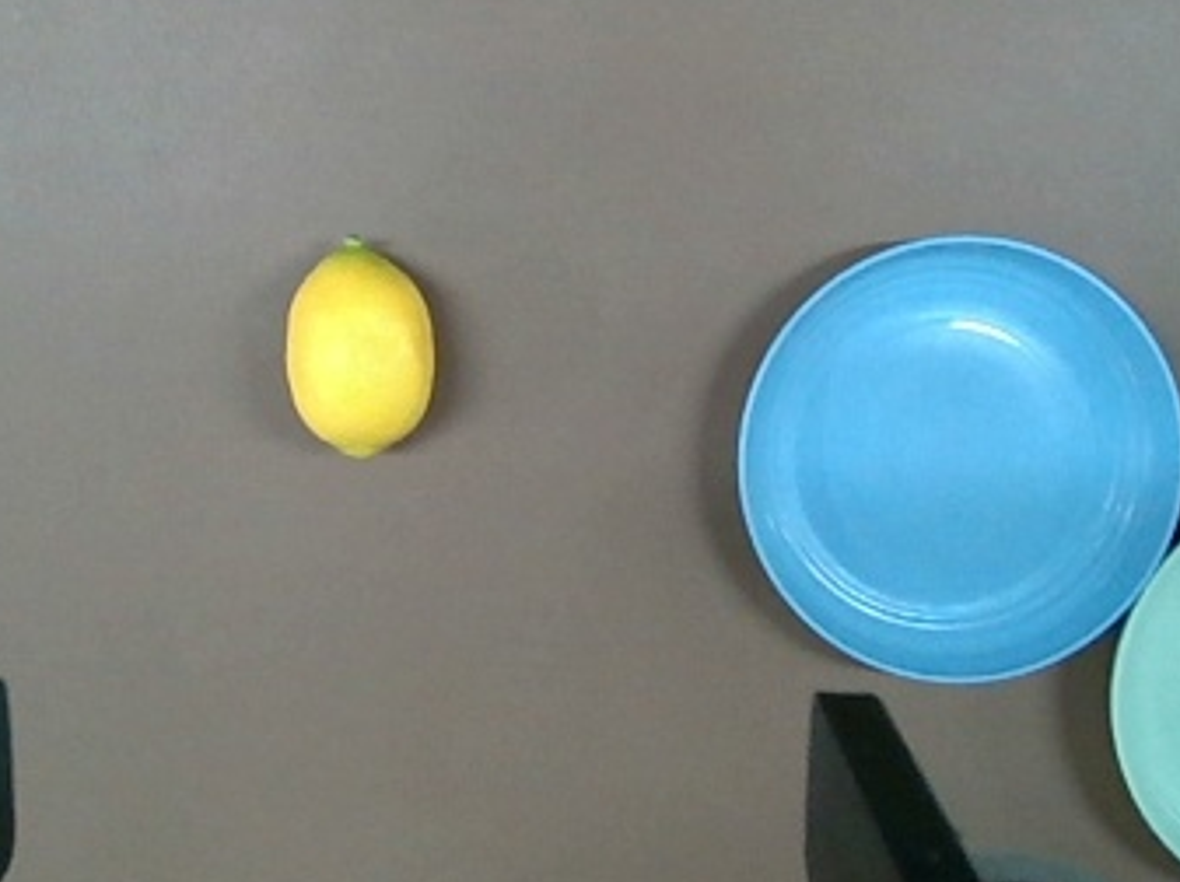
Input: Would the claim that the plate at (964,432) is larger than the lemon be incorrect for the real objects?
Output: no
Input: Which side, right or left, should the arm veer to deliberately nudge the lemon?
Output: left
